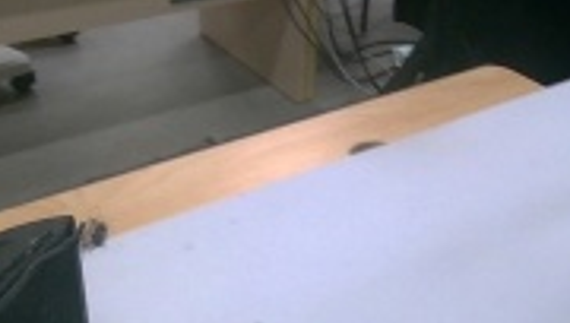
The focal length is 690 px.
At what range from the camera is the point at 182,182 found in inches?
21.86

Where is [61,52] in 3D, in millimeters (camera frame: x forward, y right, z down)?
(2144, -669, -327)

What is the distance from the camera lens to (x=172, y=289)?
42.5 cm

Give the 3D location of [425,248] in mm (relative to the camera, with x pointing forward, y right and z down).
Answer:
(463, 97, 60)

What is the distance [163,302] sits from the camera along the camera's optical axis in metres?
0.414

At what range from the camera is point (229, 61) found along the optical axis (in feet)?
7.023

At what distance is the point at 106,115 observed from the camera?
6.020 feet

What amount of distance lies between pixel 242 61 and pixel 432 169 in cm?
162.4

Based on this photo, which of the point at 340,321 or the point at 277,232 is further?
the point at 277,232

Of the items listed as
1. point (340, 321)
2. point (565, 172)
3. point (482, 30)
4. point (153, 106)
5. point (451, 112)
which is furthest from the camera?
point (153, 106)

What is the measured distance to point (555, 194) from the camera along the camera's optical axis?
1.711 ft

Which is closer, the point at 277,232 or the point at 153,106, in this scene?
the point at 277,232

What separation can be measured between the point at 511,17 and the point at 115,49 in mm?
1185

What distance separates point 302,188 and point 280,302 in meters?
0.123

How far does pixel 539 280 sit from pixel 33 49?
6.540 feet

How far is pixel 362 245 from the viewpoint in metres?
0.464

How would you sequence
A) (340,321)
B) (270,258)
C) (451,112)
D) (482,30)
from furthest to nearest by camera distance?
(482,30), (451,112), (270,258), (340,321)

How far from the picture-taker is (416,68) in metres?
1.686

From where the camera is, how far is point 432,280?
434 millimetres

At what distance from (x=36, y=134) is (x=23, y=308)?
1.765m

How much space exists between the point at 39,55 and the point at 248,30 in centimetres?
63.4

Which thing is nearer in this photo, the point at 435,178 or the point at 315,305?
the point at 315,305

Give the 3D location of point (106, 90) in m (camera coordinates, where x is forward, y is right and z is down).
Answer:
(1.948, -0.489, -0.194)
